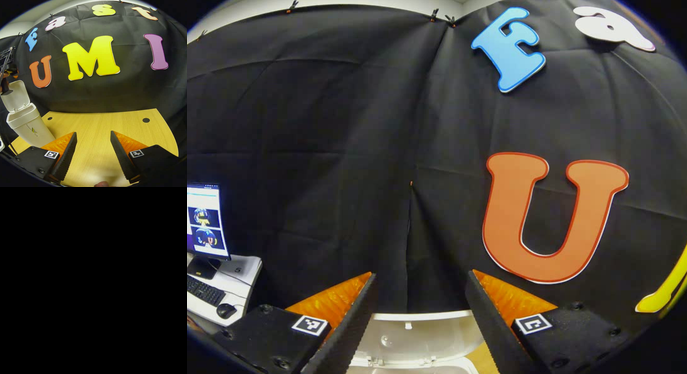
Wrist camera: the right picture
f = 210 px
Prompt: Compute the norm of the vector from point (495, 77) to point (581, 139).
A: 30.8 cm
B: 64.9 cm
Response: A

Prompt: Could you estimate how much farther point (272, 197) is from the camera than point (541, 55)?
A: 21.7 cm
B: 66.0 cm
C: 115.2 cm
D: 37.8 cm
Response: A

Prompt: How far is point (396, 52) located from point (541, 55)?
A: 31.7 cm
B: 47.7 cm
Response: B

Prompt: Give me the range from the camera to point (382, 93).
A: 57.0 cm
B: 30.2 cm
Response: A

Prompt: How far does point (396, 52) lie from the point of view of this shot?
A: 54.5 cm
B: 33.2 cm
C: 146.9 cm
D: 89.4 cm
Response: A

